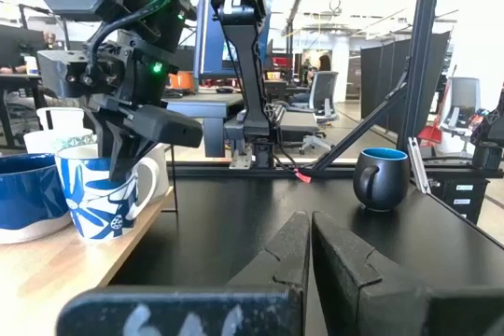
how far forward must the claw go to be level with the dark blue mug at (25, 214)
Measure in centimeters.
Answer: 21.1 cm
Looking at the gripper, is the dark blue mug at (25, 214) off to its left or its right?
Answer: left
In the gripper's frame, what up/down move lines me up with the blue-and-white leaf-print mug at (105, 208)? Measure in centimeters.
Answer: 10.6 cm down
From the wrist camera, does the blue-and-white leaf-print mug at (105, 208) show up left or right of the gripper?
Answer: left
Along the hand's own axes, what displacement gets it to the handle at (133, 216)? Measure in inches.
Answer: 8.0 in left, 5.2 in down and 9.7 in forward
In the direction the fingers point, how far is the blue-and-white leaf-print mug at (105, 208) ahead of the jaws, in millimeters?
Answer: 218 mm
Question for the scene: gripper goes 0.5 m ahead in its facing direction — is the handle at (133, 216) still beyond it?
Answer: no
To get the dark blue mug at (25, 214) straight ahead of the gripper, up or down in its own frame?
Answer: down
